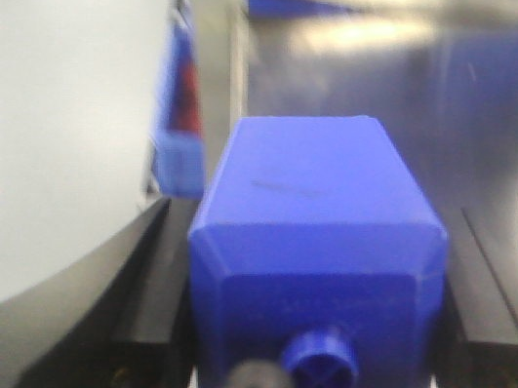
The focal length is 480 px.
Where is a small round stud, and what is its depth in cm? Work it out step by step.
Pixel: (322, 349)
Endpoints: (281, 358), (355, 358)
Size in the image = 355 - 281 = 74 px
Actual size ≈ 1.2 cm
Distance from the camera = focal length × actual size / size in the image = 480 × 1.2 / 74 = 7.8 cm
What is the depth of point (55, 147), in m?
1.316
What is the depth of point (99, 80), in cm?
149.6
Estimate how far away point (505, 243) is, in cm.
34.4
